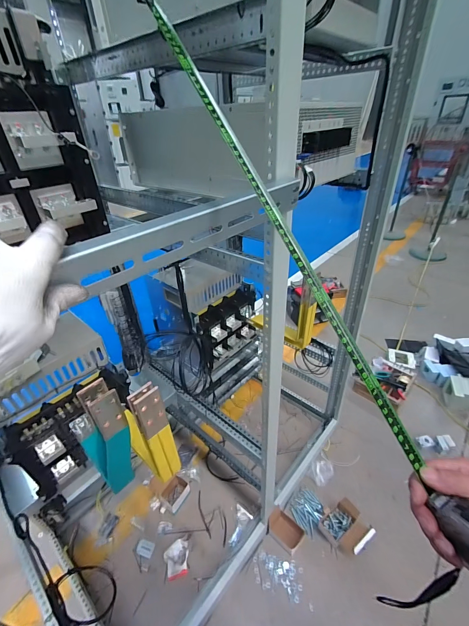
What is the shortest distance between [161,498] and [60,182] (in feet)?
4.808

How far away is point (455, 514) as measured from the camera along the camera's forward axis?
251 millimetres

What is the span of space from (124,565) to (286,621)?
2.324 feet

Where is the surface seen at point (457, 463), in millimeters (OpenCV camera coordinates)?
(222, 149, 288)

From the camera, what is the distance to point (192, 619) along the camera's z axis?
1128 mm

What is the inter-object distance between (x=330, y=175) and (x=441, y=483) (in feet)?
2.887

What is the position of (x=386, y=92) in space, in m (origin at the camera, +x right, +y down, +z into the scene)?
(0.483, -0.704, 0.923)

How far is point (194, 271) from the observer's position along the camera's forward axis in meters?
1.193

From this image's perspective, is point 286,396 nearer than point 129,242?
No

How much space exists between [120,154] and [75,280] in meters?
0.872

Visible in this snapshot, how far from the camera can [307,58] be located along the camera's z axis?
959 mm

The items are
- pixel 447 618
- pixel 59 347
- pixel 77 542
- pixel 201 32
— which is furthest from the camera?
pixel 77 542

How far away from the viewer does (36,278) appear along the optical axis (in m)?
0.218

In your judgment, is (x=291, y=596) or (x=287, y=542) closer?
(x=291, y=596)

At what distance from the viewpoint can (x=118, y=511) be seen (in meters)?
1.424

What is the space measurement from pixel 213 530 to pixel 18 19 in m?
1.819

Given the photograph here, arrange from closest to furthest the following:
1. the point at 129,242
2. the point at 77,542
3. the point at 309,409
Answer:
1. the point at 129,242
2. the point at 77,542
3. the point at 309,409

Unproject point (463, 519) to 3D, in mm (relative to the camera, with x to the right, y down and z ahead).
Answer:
(193, 174, 244)

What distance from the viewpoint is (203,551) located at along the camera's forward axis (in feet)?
4.297

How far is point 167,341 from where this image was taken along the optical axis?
1.525 meters

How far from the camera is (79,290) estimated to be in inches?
10.54

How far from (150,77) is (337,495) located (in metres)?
1.852

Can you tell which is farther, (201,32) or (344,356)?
(344,356)
